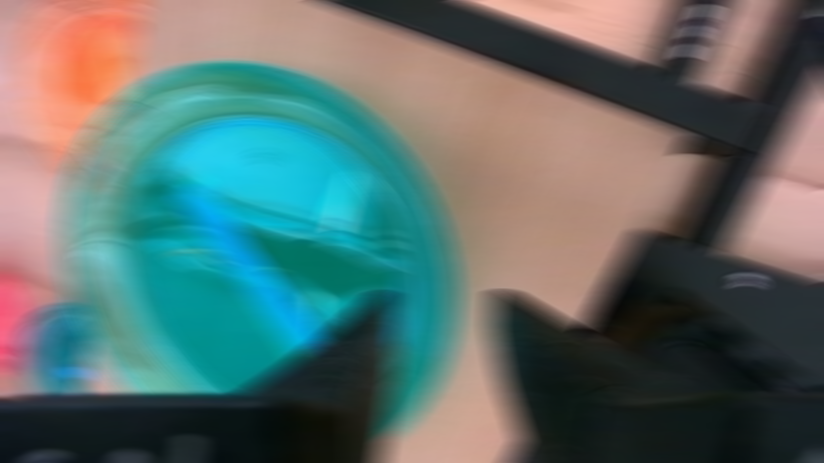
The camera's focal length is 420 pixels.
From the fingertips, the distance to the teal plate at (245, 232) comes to 9.6 centimeters.
